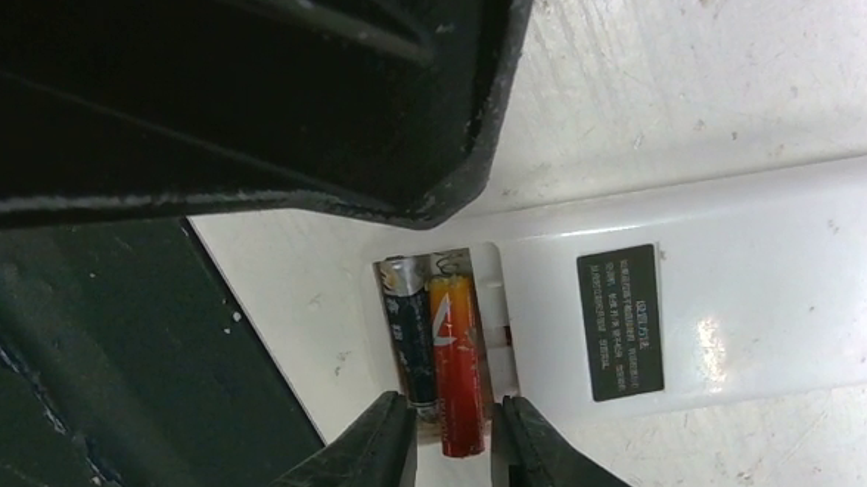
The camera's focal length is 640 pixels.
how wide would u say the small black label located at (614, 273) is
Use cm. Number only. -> 1.7
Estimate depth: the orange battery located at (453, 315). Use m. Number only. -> 0.144
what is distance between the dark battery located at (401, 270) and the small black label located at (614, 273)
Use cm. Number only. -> 4.7
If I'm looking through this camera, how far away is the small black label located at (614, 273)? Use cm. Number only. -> 14.1
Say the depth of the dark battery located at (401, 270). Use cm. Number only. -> 14.3
